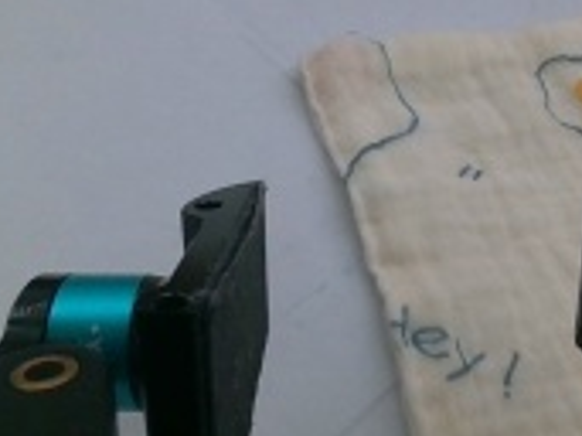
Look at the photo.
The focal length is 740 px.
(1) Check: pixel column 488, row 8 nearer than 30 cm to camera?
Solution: Yes.
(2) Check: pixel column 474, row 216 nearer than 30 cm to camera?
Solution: Yes.
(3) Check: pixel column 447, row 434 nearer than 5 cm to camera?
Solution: No.
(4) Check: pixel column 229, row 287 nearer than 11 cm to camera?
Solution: Yes.
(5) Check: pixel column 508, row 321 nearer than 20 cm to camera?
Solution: Yes.
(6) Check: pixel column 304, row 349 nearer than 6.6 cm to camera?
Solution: No.
